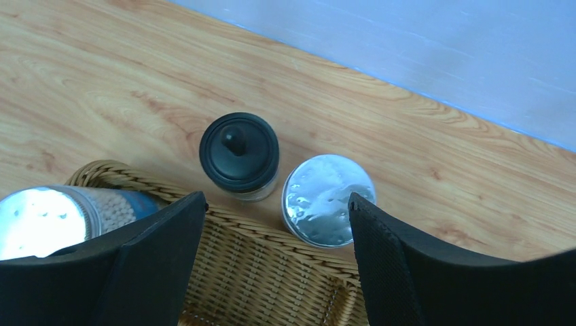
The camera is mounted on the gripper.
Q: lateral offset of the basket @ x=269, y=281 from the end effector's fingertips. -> 1.1 cm to the left
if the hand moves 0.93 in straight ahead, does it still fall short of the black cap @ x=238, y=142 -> yes
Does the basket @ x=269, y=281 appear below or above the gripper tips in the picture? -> below
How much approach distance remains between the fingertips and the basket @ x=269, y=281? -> approximately 1.9 cm
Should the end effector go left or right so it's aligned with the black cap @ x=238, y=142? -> left
